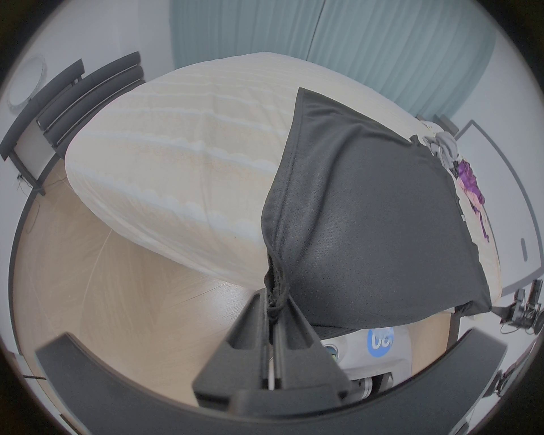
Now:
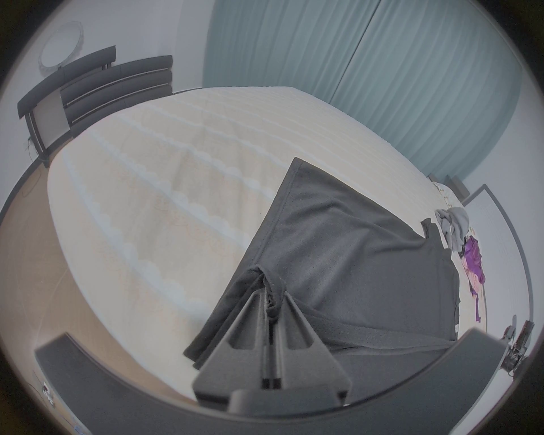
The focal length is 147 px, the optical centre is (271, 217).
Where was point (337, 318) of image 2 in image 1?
[360, 170]
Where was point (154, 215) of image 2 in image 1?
[208, 127]
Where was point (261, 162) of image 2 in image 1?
[271, 97]
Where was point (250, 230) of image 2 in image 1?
[282, 127]
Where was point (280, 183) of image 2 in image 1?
[290, 107]
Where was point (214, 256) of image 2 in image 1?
[264, 140]
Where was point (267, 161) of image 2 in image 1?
[275, 96]
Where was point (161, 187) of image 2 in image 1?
[205, 114]
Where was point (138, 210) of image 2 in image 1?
[193, 127]
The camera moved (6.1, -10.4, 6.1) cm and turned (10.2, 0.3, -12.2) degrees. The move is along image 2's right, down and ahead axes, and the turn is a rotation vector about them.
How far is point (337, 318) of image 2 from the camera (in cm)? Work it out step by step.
Same point in image 1: (360, 170)
Lens distortion: too large to triangulate
Depth by eye ≈ 11.9 cm
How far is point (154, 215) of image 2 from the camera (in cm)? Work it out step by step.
Same point in image 1: (208, 127)
Lens distortion: too large to triangulate
Depth by eye ≈ 12.9 cm
